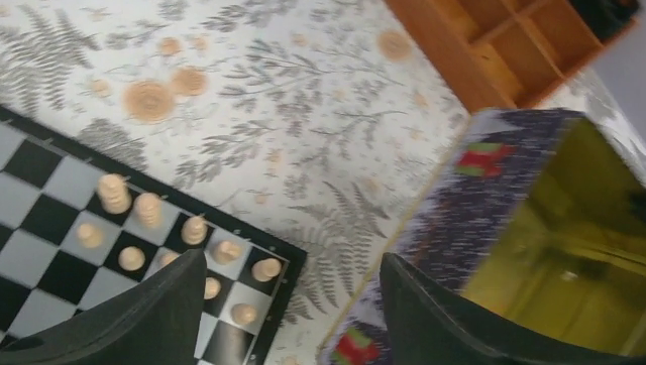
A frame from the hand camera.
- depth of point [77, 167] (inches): 12.6
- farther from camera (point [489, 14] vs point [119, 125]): point [489, 14]
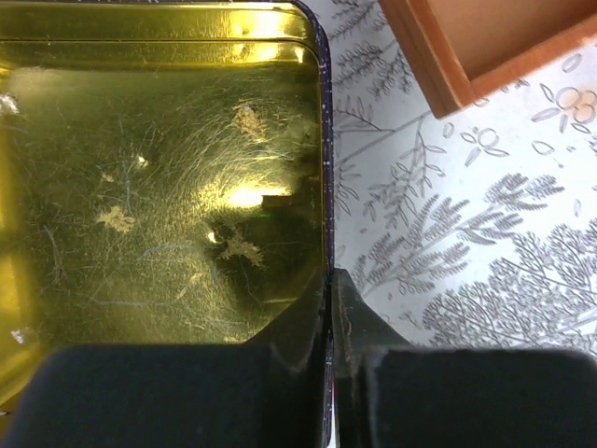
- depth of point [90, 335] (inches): 7.8
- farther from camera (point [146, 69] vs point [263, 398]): point [146, 69]
